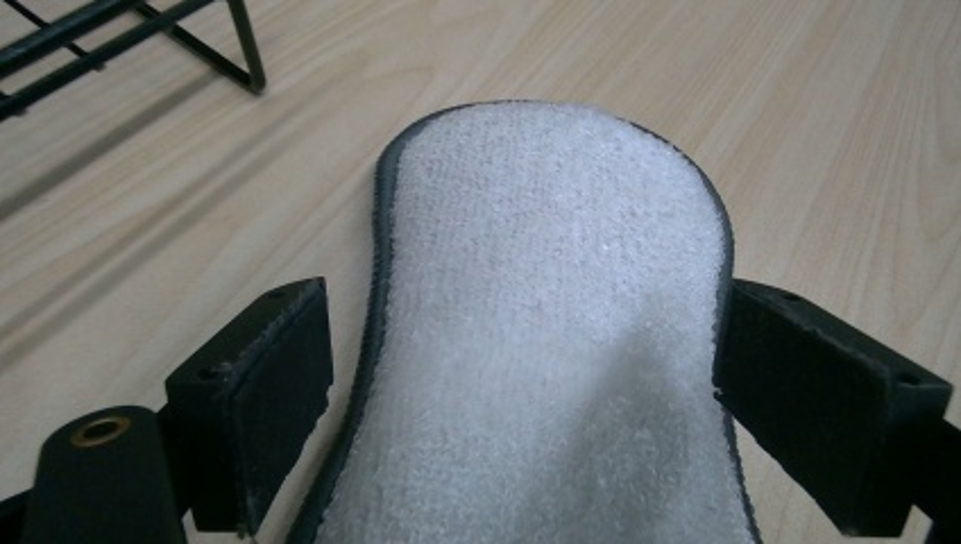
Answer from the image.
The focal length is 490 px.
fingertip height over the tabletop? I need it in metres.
The drop is 0.018 m.
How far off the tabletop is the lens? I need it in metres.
The camera is at 0.121 m.
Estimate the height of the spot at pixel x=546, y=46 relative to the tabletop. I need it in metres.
It's 0.000 m up.
